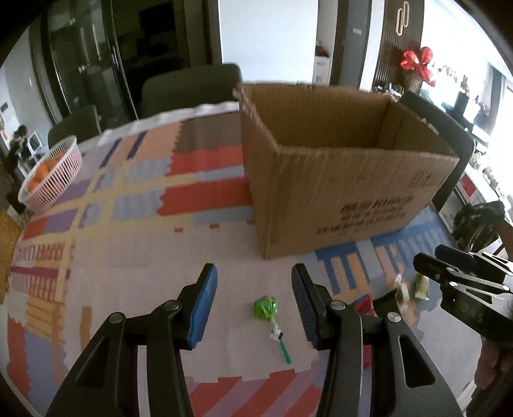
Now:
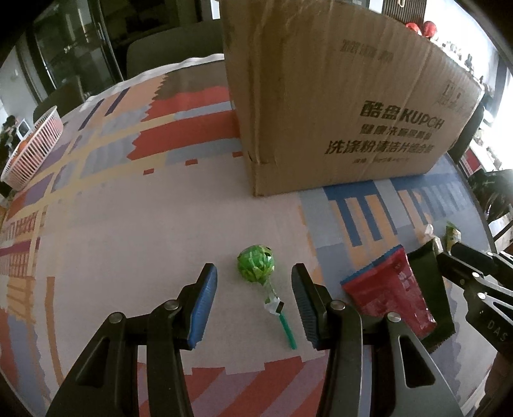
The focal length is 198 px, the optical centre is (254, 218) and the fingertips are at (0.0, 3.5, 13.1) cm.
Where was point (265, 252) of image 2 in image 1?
[271, 300]
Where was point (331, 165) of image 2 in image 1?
[320, 239]
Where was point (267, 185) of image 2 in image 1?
[273, 253]
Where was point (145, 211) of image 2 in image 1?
[179, 264]
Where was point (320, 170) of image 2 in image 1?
[312, 242]
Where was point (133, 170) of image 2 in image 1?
[163, 226]
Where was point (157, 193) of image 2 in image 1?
[188, 250]
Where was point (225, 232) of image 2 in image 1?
[242, 285]
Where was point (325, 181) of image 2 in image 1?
[317, 246]
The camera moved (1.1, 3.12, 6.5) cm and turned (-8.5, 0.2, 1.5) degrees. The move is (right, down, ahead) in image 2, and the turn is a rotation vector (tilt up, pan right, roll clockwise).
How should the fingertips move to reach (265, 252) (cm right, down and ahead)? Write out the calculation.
Same point in image 1: (271, 300)
Lens distortion: too large to triangulate
Estimated depth ≈ 12.3 cm
Right of the camera = (x - centre x) · depth / focal length = (265 - 254) · 12.3 / 198 = 0.7 cm
Down from the camera = (y - centre y) · depth / focal length = (252 - 218) · 12.3 / 198 = 2.1 cm
From the fingertips = (right, down, depth) - fingertips = (0.7, 2.1, 12.3) - (0.0, 3.5, 13.1) = (0.7, -1.4, -0.8) cm
Between the fingers? maybe
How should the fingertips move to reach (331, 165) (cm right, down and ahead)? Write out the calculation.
Same point in image 1: (320, 239)
Lens distortion: too large to triangulate
Estimated depth ≈ 14.0 cm
Right of the camera ≈ 5.9 cm
Down from the camera ≈ -4.0 cm
From the fingertips = (right, down, depth) - fingertips = (5.9, -4.0, 14.0) - (0.0, 3.5, 13.1) = (5.9, -7.5, 0.9) cm
Between the fingers? no
